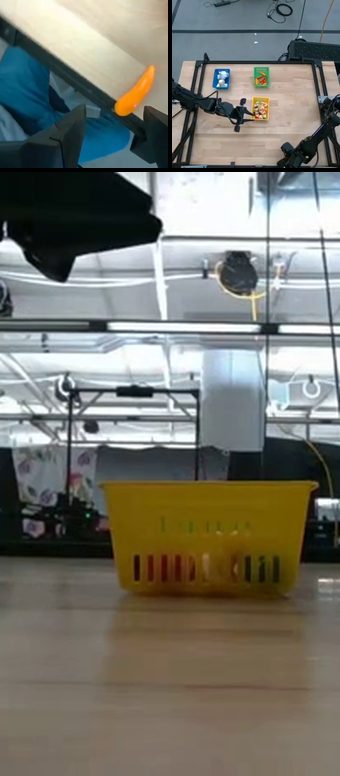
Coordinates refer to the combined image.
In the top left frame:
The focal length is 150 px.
- est. length of the lone carrot at (135, 91): 47 millimetres
- the lone carrot at (135, 91)_width: 14 millimetres
- depth of the lone carrot at (135, 91): 126 millimetres
